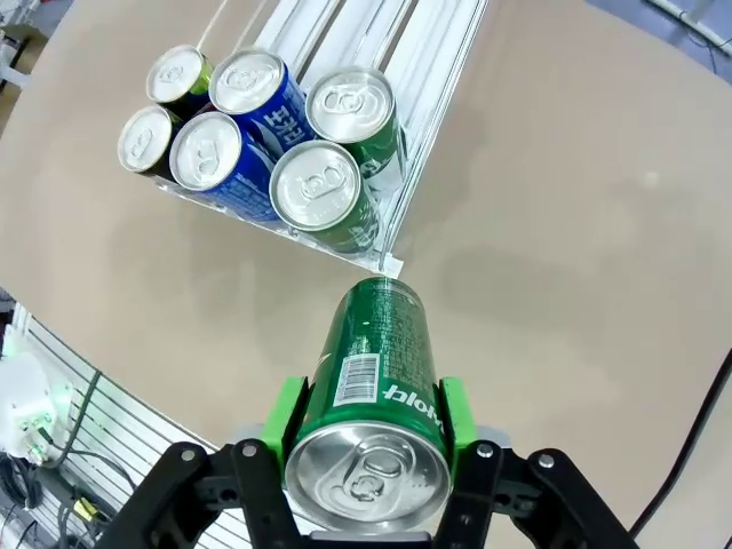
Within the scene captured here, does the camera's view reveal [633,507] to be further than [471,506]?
Yes

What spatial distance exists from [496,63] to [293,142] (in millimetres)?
223

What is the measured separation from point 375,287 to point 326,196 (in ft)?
0.210

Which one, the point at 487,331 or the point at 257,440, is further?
the point at 487,331

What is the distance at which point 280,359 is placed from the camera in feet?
1.214

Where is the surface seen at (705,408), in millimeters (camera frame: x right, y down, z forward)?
(351, 128, 307)

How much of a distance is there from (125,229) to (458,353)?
37.2cm

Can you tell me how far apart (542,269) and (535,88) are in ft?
0.581

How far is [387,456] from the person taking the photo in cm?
10.6

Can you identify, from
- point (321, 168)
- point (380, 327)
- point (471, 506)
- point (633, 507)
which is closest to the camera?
point (471, 506)

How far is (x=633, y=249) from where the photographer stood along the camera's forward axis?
32.7 cm

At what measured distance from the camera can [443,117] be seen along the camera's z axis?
356mm

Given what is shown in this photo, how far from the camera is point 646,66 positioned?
0.328 meters

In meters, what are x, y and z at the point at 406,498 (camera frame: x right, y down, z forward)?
(0.012, 0.062, 0.109)

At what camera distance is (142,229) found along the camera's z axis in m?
0.399

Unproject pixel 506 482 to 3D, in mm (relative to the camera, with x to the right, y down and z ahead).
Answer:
(37, 51, 95)

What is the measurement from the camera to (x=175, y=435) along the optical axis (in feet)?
1.722

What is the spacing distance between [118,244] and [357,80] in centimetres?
33.3

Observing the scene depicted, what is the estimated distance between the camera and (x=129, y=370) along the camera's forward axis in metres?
0.394

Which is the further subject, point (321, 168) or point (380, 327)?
point (321, 168)

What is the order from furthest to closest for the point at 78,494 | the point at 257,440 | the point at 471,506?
1. the point at 78,494
2. the point at 257,440
3. the point at 471,506

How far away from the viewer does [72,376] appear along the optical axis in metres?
0.554

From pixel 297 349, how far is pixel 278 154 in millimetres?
172
